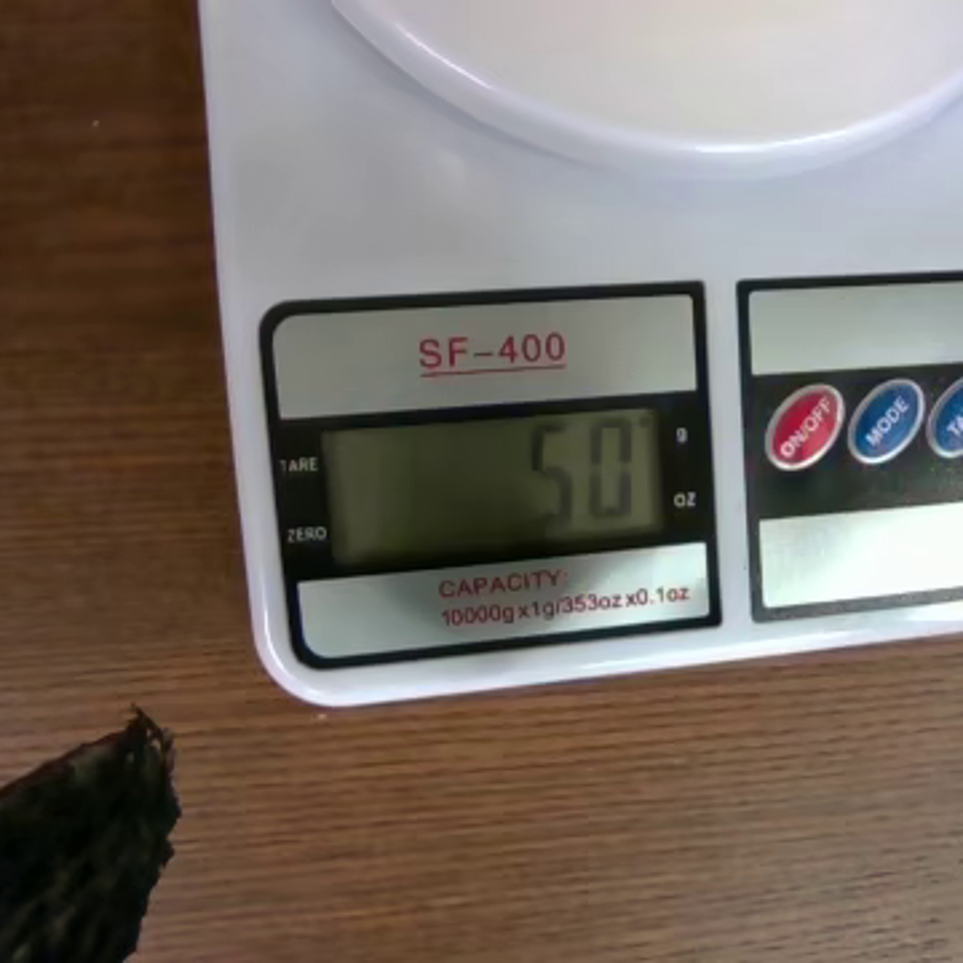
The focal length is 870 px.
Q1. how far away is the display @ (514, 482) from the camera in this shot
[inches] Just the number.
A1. 5.4

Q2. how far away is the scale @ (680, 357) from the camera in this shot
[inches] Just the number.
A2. 5.5

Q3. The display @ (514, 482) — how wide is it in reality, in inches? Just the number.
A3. 0.8

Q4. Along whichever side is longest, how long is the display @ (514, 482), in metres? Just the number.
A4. 0.051

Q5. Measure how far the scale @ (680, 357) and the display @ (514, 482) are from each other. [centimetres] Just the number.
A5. 3.3

